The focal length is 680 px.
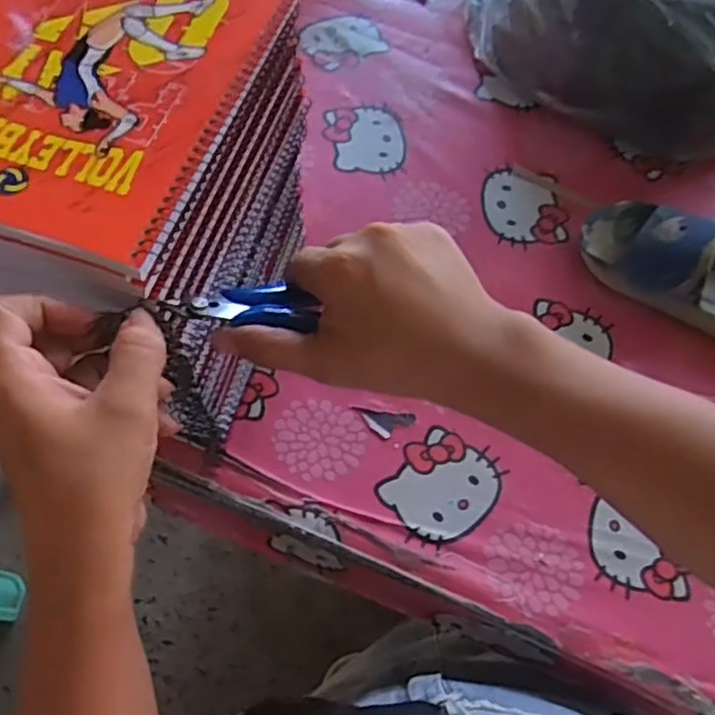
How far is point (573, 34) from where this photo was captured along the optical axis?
1.969 feet

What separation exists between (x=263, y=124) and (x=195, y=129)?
66mm

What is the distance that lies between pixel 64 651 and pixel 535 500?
0.333 metres

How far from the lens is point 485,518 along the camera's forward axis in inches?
18.85

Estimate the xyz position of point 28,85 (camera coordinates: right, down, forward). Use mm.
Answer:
(-159, -131, 331)

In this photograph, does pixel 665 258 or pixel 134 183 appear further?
pixel 665 258

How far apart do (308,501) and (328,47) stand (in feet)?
1.522

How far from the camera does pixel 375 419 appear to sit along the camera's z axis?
509mm

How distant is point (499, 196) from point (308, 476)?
306mm

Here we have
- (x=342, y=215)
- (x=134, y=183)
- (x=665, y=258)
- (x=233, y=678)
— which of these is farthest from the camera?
(x=233, y=678)

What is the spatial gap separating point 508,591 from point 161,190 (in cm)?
33.3

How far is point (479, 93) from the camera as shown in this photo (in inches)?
26.71

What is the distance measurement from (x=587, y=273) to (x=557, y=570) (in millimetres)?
246

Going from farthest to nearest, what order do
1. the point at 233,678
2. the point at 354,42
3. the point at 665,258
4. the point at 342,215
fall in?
the point at 233,678, the point at 354,42, the point at 342,215, the point at 665,258

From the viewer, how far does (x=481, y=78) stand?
682mm

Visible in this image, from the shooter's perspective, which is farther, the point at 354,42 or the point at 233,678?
the point at 233,678

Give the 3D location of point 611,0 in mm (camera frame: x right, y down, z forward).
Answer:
(203, -284, 565)

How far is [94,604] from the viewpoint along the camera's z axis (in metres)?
0.248

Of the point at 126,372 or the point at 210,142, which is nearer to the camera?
the point at 126,372

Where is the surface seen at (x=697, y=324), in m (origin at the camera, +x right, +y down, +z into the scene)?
(0.264, -0.024, 0.542)

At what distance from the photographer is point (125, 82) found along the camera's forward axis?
336mm

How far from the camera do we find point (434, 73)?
0.683 meters

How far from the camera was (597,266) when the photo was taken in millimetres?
567
